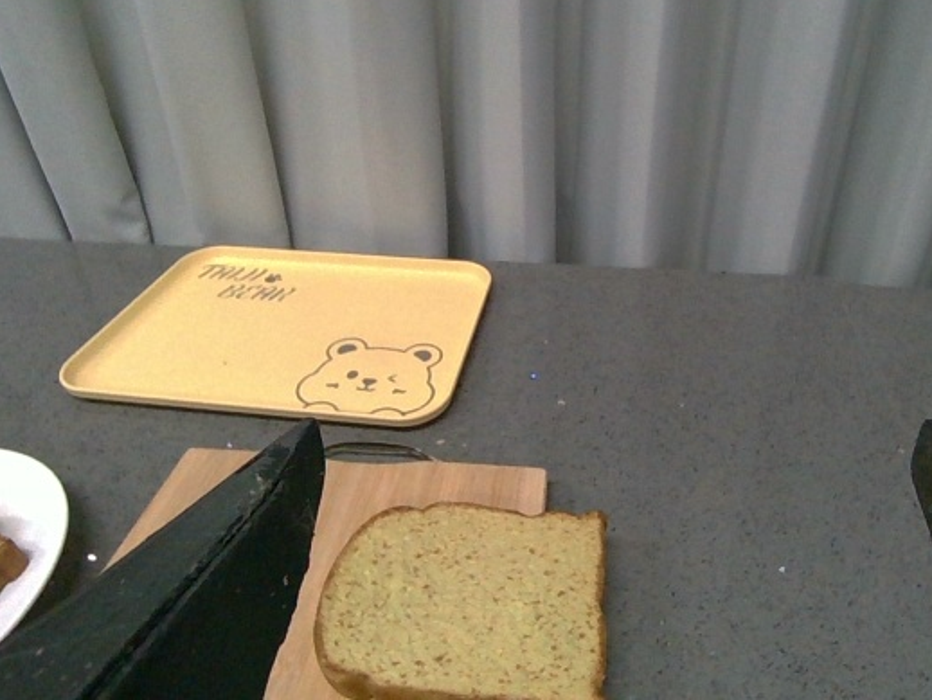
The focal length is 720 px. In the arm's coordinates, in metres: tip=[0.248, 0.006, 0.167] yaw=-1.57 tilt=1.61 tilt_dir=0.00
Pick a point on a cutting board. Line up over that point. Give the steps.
Cutting board: at (436, 481)
Where the gripper would land: below the image
Gap right in the image ~ -0.082 m
Gap up in the image ~ 0.263 m
Image right, in the arm's axes = (cos(yaw), sin(yaw)) = (cos(-1.57), sin(-1.57)) = (0.001, -1.000)
Image up, in the arm's axes = (-sin(yaw), cos(yaw)) = (1.000, 0.001)
Move = gap right * image right + gap up * image up = -0.082 * (0.001, -1.000) + 0.263 * (1.000, 0.001) = (0.263, 0.082) m
New position = tip + move = (0.248, 0.006) + (0.263, 0.082) = (0.511, 0.088) m
Length of the move = sqrt(0.263**2 + 0.082**2) = 0.275 m
Lined up before moving (within 0.02 m)? 0.275 >= 0.02, so no
